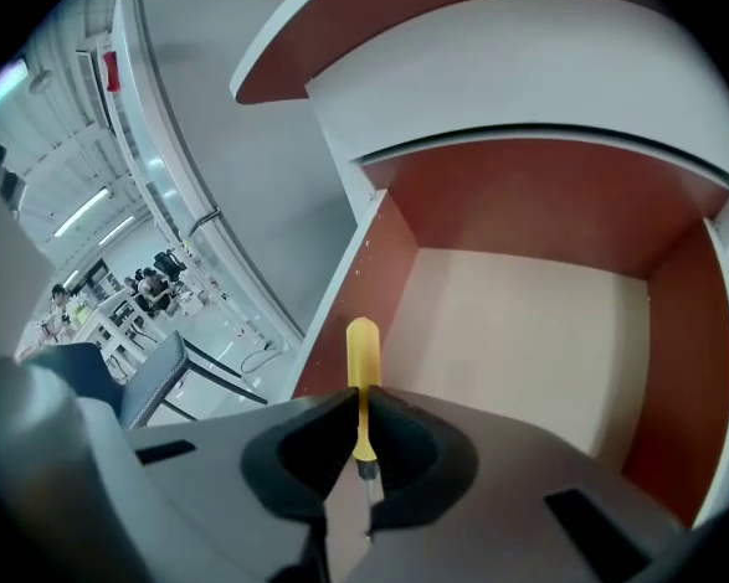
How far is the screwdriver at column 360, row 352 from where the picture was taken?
The depth of the screwdriver at column 360, row 352 is 4.7 in.
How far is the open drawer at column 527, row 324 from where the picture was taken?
The depth of the open drawer at column 527, row 324 is 5.9 in.
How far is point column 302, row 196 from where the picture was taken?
The depth of point column 302, row 196 is 20.3 in.
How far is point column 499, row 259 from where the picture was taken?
The depth of point column 499, row 259 is 7.3 in.
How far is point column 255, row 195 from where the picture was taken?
The depth of point column 255, row 195 is 16.0 in.
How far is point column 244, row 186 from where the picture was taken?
The depth of point column 244, row 186 is 14.9 in.
